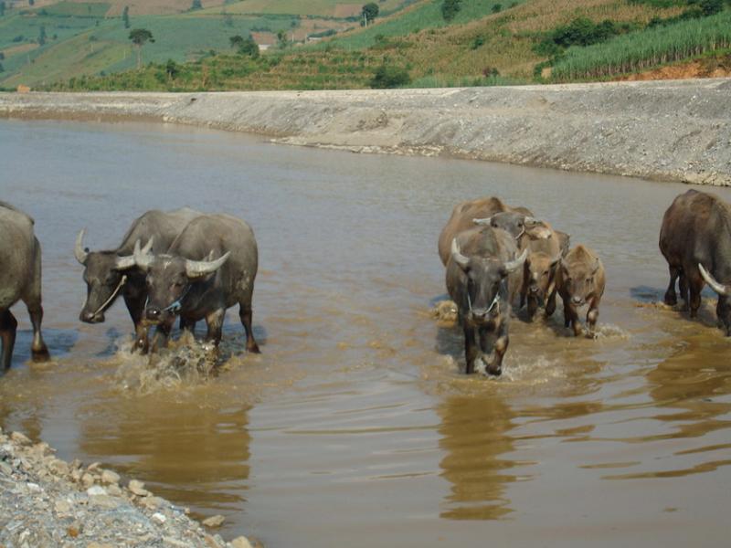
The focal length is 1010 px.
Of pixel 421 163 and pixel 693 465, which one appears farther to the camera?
pixel 421 163

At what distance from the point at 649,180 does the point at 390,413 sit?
24459 millimetres

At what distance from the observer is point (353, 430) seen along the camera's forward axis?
28.4 feet

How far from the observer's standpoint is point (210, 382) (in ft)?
33.7

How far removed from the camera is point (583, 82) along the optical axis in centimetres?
5559

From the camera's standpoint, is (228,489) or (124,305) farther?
(124,305)

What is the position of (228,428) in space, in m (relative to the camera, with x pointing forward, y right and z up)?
(8.82, -1.19, -1.35)

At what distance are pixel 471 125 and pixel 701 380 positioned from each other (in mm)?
31926

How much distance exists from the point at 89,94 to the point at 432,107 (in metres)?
33.6

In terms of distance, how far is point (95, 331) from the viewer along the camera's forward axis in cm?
1247

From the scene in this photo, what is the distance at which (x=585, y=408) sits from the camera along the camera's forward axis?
31.3 feet

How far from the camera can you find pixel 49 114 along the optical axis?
6750 centimetres

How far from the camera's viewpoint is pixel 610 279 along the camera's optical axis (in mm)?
16469

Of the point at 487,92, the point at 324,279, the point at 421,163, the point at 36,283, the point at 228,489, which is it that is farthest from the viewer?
the point at 487,92

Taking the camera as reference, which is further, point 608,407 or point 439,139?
point 439,139

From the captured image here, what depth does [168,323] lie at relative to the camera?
9.85m

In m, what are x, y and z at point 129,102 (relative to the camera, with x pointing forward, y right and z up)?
(70.00, -16.32, 11.84)

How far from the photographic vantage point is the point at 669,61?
54.8 m

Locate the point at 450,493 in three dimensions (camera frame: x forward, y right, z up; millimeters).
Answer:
(7258, 606, -1574)

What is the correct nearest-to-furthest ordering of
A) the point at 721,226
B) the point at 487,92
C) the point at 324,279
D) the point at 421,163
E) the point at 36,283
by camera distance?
the point at 36,283, the point at 721,226, the point at 324,279, the point at 421,163, the point at 487,92

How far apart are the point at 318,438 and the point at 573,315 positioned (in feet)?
17.7

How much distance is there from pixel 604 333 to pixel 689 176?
64.2 feet

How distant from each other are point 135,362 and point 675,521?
5.88 metres
